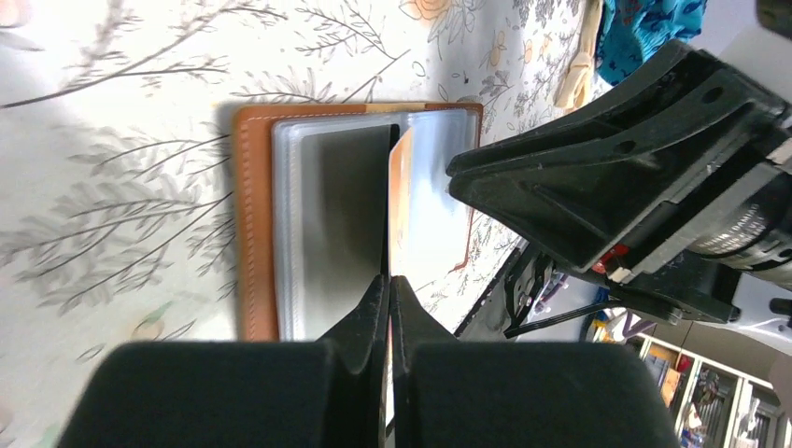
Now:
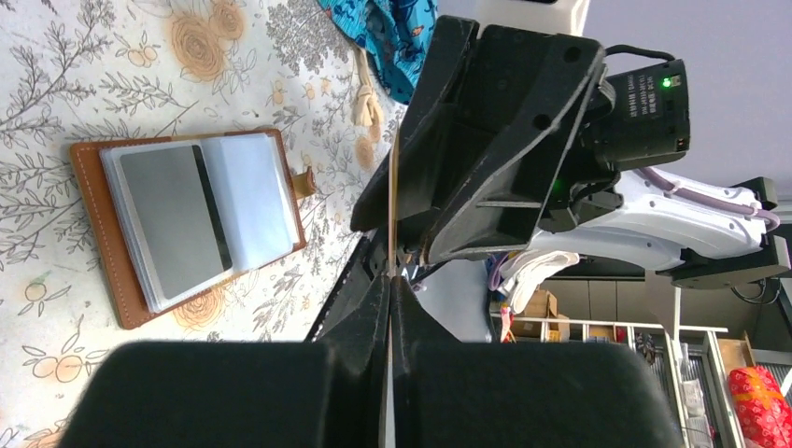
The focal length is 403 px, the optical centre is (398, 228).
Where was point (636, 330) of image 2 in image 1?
[704, 366]
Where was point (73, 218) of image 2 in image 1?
[215, 223]
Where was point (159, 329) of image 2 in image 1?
hidden
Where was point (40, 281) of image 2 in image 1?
[156, 317]
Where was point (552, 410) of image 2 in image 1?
on the gripper
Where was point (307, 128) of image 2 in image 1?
[510, 104]
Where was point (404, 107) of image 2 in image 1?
[603, 86]
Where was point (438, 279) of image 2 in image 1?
[559, 296]
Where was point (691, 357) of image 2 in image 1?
[757, 415]
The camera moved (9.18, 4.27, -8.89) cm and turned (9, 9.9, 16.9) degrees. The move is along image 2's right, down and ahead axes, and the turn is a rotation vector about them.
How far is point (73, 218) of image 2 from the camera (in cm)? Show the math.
Match in image 1: (215, 223)
Lens distortion: small
Corrected for the turn = (215, 223) rotated by (-9, -9.9, -16.9) degrees = (136, 360)
Shift in y = 360 − 218 = 142 px
Pixels from centre = 360 − 228 = 132 px
Depth = (focal length × move down − pixels from centre × move ahead) ÷ shift = (403 × 4.27 − 132 × (-8.89)) ÷ 142 = (1720.81 − (-1173.48)) ÷ 142 = 2894.29 ÷ 142 = 20.4 cm
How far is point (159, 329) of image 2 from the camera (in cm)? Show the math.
Match in image 1: hidden, so can't triangulate
Estimated depth ≈ 24.1 cm
